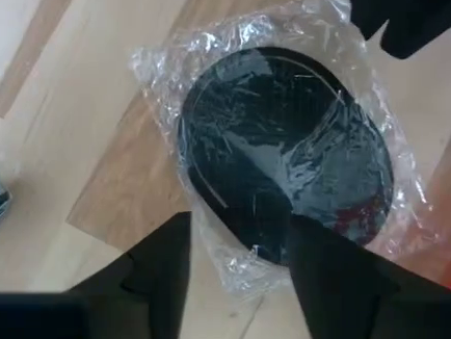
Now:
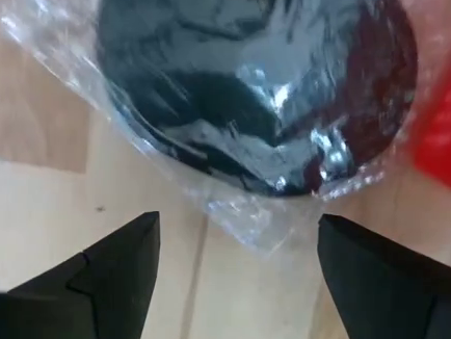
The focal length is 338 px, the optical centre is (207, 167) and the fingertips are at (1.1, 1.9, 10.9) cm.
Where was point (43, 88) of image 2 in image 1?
[156, 200]
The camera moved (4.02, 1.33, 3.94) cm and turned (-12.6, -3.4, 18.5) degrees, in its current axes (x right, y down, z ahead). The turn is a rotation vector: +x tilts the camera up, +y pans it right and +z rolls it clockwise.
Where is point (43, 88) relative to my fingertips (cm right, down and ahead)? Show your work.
Match in image 1: (156, 200)
Lens distortion: small
Without the rotation = (156, 200) rotated by (12.6, 3.4, -18.5) degrees = (177, 138)
Disparity in x = 177 − 43 = 134 px
Pixels from centre = 177 − 207 = -30 px
Depth = (focal length × move right − pixels from centre × move ahead) / disparity = (338 × 4.02 − (-30) × 3.94) / 134 = (1358.76 − (-118.2)) / 134 = 1476.96 / 134 = 11.0 cm
Right of the camera = (x − centre x) × depth / focal length = (43 − 207) × 11.0 / 338 = -5.3 cm
Down from the camera = (y − centre y) × depth / focal length = (88 − 167) × 11.0 / 338 = -2.6 cm
From the fingertips = (right, down, depth) − fingertips = (-5.3, -2.6, 11.0) − (1.1, 1.9, 10.9) = (-6.4, -4.5, 0.1) cm
Between the fingers? no
